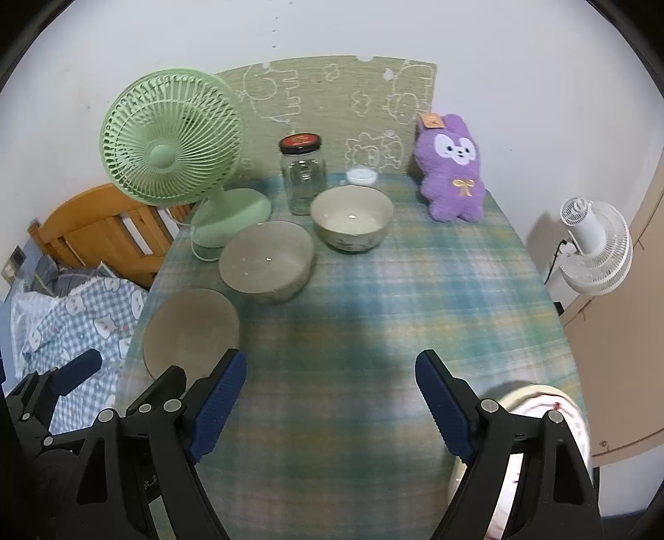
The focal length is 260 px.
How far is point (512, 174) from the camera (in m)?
0.49
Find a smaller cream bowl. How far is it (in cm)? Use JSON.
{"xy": [353, 220], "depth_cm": 40.4}
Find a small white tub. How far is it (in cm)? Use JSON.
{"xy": [362, 175], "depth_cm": 41.5}
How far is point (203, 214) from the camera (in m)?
0.46
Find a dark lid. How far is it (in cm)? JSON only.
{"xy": [301, 144], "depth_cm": 36.1}
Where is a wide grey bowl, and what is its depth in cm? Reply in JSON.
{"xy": [266, 260], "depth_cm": 36.0}
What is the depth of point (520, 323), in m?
0.30
